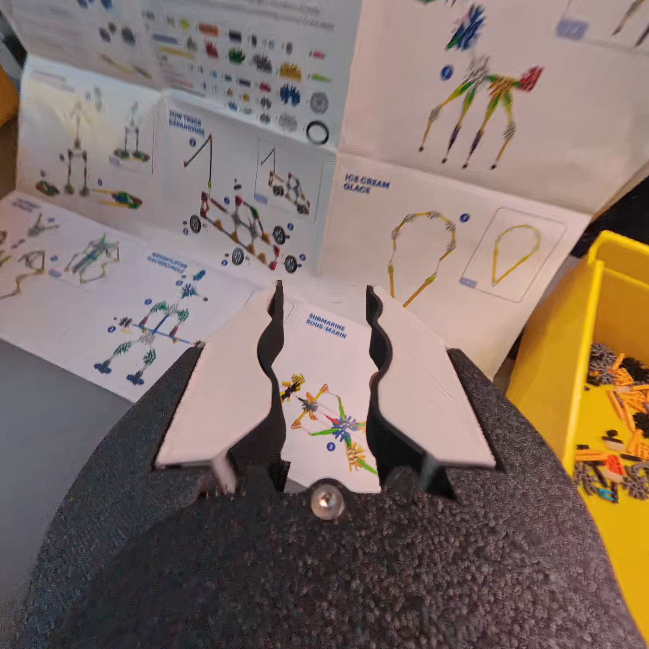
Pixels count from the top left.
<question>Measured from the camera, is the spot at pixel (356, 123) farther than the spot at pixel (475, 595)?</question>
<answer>yes</answer>
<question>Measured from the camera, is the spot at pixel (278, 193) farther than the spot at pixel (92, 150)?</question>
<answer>no</answer>
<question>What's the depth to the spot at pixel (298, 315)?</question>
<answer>It's roughly 0.284 metres from the lens.</answer>
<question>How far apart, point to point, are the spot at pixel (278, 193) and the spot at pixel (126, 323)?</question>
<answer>They're about 0.186 metres apart.</answer>
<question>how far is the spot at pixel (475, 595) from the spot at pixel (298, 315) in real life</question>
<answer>~0.251 metres</answer>
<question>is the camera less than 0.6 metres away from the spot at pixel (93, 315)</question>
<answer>yes</answer>
